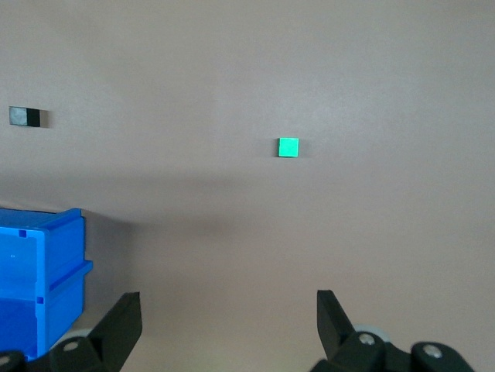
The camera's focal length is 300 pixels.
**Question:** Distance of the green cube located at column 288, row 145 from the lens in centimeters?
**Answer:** Around 56.2 centimetres

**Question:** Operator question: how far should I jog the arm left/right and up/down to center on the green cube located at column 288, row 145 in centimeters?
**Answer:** Right by 8.7 centimetres, up by 9.1 centimetres

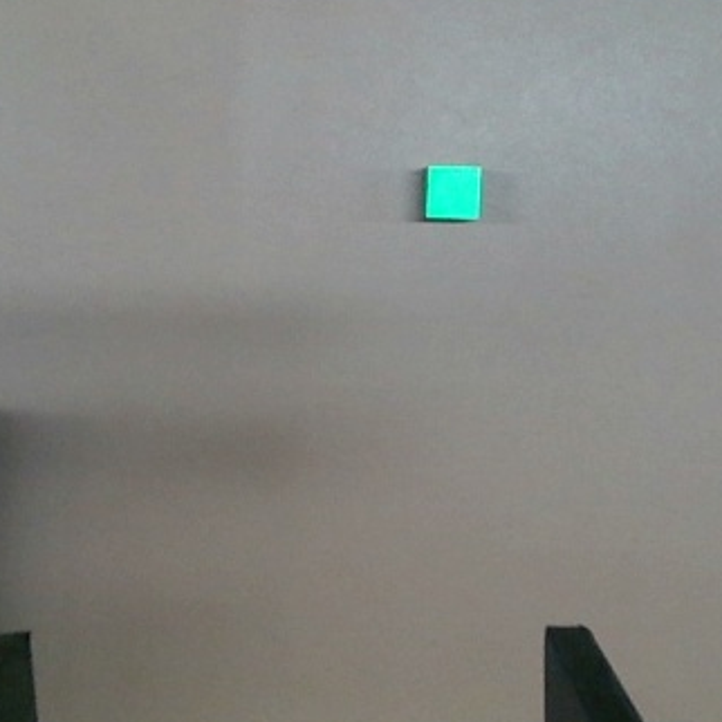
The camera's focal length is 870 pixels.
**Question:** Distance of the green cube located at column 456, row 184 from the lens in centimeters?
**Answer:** Around 57.3 centimetres

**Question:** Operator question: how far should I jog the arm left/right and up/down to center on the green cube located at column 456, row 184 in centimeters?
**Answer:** Right by 8.6 centimetres, up by 10.6 centimetres

